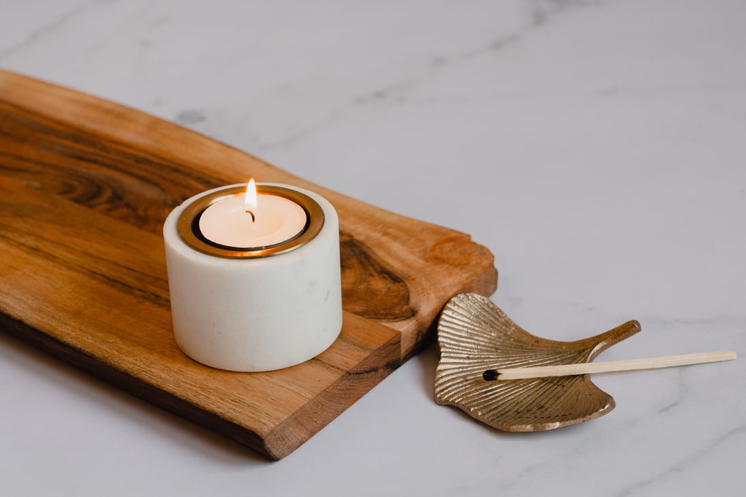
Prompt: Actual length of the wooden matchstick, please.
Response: 8.7cm

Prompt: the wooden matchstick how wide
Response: 0.3cm

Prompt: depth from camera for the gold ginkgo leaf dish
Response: 54.1cm

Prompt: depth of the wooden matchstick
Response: 52.6cm

